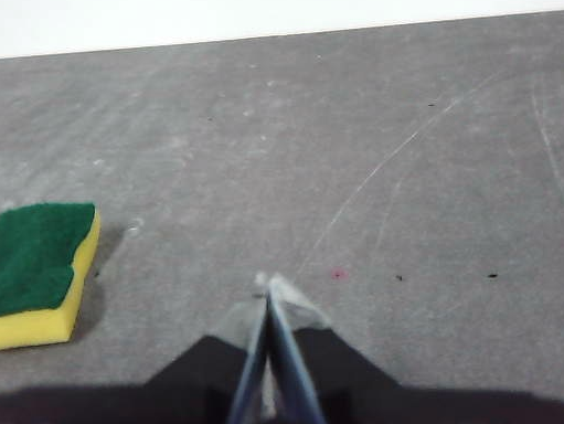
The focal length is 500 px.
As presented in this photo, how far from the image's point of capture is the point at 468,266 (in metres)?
0.31

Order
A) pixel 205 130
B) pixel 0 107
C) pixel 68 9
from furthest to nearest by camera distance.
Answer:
pixel 68 9
pixel 0 107
pixel 205 130

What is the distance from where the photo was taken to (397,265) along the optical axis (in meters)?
0.31

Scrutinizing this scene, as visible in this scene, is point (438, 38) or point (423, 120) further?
point (438, 38)

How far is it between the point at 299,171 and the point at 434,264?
0.15 metres

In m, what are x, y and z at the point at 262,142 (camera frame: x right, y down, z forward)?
(-0.019, -0.065, 0.464)

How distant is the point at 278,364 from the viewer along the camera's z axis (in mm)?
111

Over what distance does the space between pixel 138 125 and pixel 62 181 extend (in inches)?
4.53

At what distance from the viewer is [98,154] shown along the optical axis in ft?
1.57

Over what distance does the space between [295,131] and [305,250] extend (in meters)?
0.18

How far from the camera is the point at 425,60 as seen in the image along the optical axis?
59.6 cm

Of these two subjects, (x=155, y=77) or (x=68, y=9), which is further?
(x=68, y=9)

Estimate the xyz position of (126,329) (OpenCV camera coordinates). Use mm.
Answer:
(-91, 68, 291)

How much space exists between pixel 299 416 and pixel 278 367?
2.1 centimetres

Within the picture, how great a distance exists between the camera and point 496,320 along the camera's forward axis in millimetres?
272

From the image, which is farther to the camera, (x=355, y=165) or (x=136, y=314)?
(x=355, y=165)

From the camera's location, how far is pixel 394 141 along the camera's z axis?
17.35 inches

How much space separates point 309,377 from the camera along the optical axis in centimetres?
8.4

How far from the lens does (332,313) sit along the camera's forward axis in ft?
0.94

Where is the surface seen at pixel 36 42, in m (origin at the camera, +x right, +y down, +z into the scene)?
(-0.387, -0.268, 0.772)

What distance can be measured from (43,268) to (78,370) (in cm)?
6.6

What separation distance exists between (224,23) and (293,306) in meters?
0.70

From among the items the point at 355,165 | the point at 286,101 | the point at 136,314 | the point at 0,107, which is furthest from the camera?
the point at 0,107
